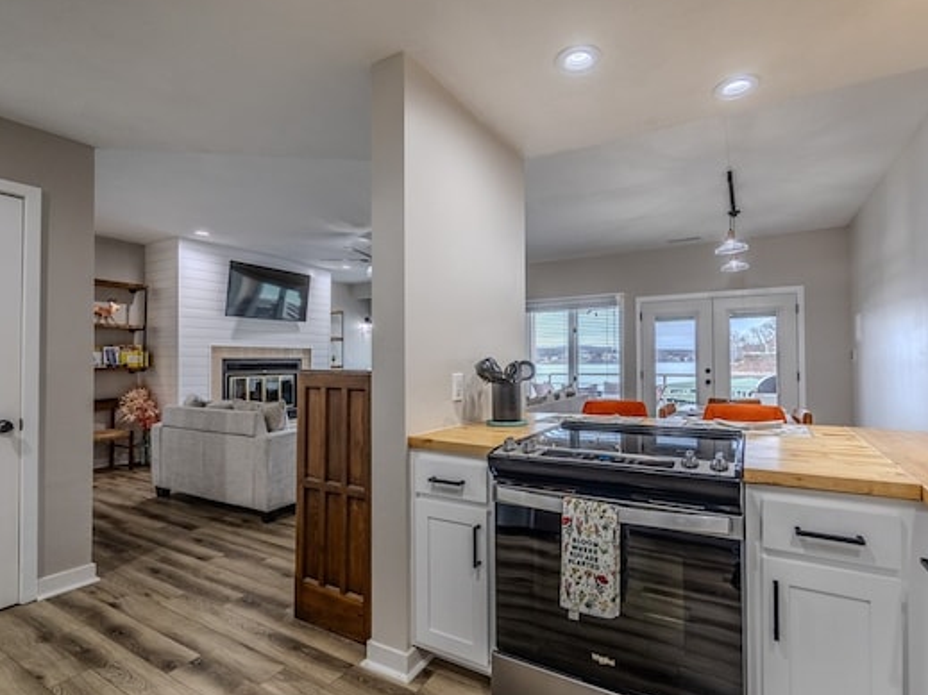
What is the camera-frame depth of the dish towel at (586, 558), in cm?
150.4
